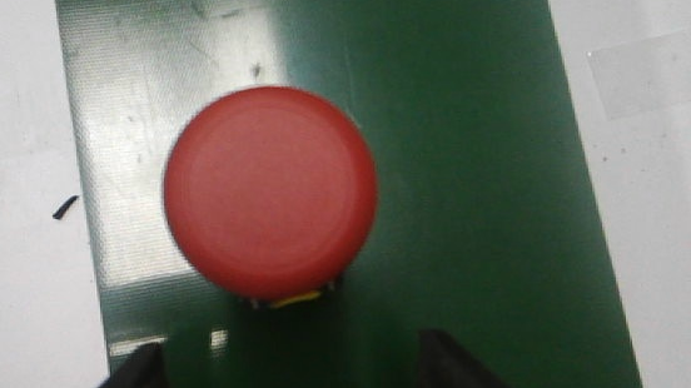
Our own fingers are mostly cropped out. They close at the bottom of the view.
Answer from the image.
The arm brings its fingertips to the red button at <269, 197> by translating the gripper 6 mm left, 40 mm up and 6 mm back.
